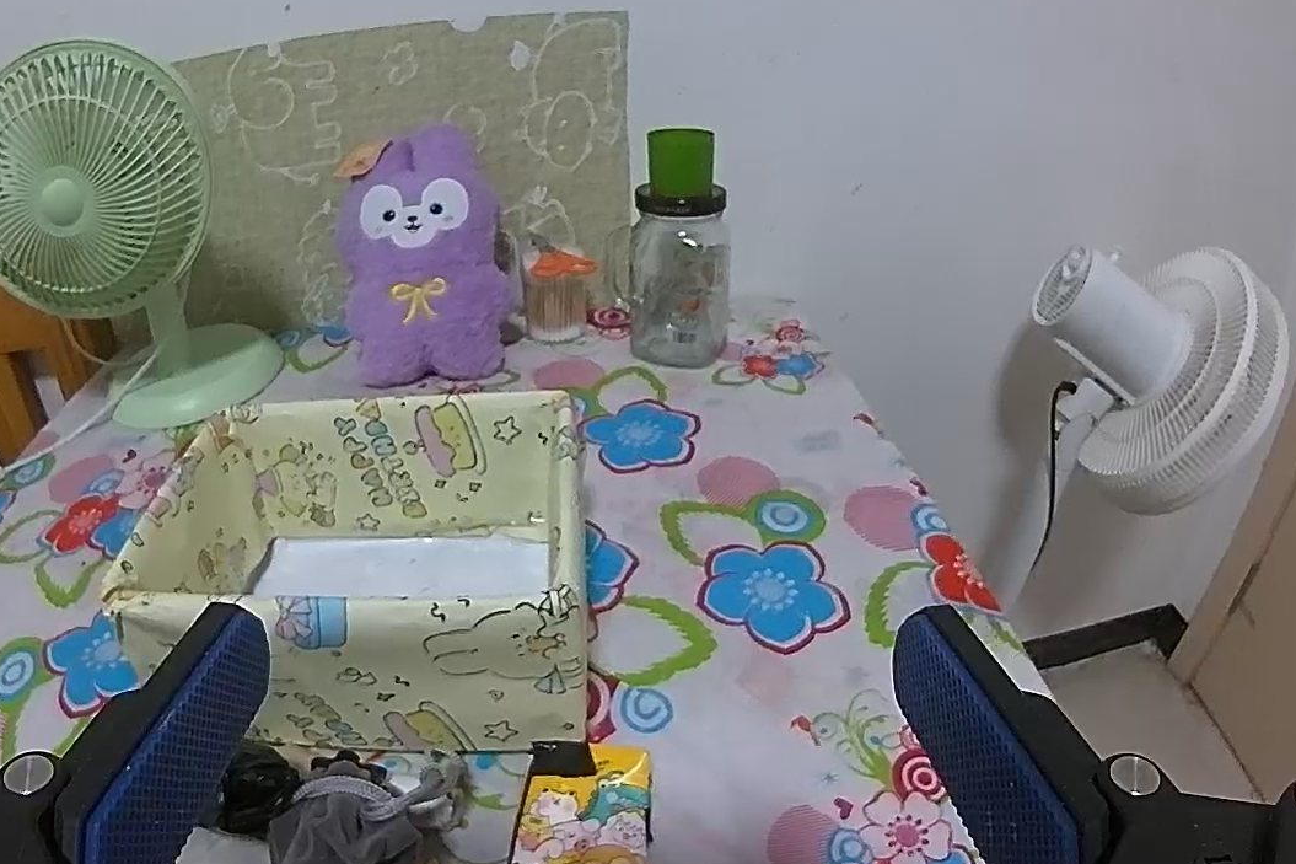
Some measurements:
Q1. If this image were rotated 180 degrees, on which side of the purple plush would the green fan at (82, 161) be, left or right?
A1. right

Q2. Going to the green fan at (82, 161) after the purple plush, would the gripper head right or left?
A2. left

